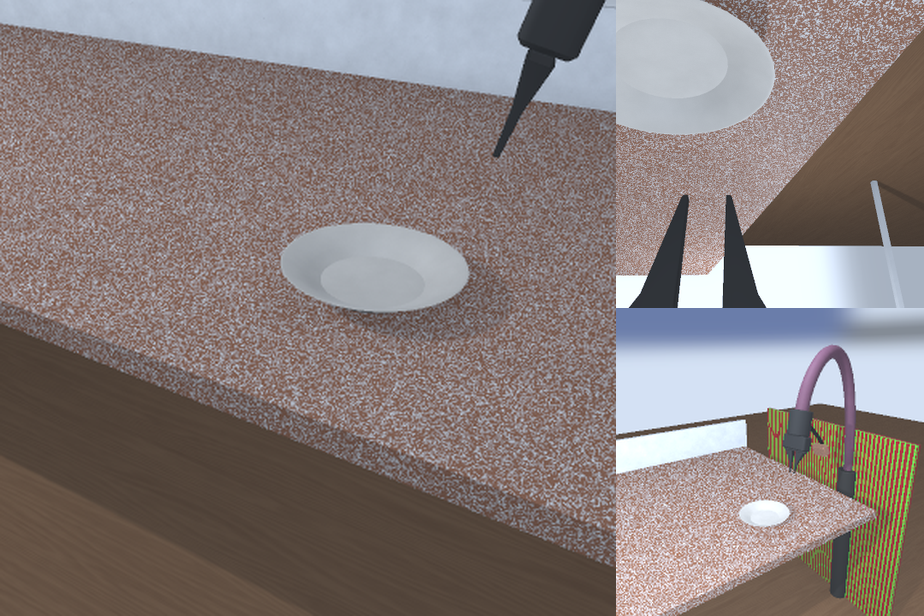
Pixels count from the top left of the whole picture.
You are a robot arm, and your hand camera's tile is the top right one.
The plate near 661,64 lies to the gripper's left.
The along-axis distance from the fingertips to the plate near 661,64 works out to 160 millimeters.
